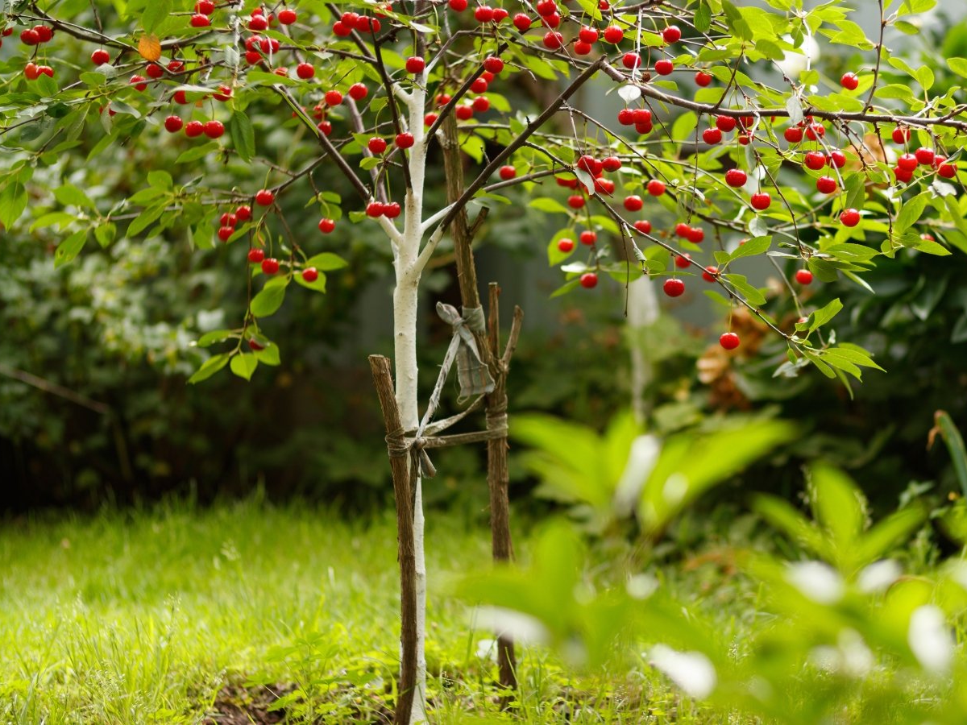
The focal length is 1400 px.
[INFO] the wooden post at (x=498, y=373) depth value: 1.74 m
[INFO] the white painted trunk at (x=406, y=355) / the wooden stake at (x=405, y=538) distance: 0.22 m
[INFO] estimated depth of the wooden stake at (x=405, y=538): 1.60 m
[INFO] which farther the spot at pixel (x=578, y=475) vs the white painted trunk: the white painted trunk
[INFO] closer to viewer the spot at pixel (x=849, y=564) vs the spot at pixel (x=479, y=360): the spot at pixel (x=849, y=564)
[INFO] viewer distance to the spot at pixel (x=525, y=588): 0.86 m
